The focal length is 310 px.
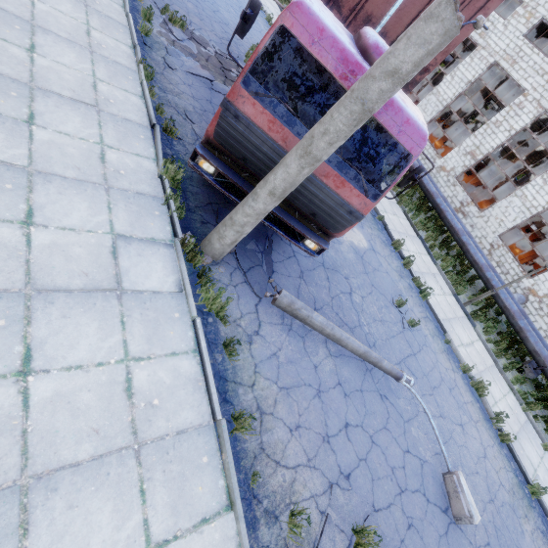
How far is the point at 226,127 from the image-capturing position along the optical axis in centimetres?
470

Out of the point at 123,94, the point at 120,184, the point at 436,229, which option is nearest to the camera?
the point at 120,184

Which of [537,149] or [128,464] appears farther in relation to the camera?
[537,149]

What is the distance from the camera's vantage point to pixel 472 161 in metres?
18.6

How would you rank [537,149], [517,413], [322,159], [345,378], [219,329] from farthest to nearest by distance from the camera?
[537,149] > [517,413] > [345,378] > [219,329] > [322,159]

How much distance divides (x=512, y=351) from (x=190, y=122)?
1570 centimetres

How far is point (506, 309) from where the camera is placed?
1336 centimetres

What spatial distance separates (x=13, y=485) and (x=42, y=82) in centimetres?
620

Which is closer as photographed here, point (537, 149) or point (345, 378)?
point (345, 378)

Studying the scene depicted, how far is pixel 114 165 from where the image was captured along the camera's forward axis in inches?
222

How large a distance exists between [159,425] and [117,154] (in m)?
4.73

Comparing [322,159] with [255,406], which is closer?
[322,159]

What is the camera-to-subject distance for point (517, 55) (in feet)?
56.1

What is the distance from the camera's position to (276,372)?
5404mm

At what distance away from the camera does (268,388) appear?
16.9ft

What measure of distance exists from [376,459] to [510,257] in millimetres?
16427

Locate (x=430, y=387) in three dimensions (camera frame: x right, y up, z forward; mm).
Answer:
(4113, -2971, 8146)

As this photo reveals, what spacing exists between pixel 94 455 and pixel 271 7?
26.9 m

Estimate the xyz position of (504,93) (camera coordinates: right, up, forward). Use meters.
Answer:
(24.17, 18.92, 31.94)

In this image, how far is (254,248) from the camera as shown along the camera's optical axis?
22.3 feet

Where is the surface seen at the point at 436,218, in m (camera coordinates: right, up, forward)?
(9.37, 3.18, 17.69)

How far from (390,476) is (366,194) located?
5110mm

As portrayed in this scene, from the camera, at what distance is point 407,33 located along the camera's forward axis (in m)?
3.02
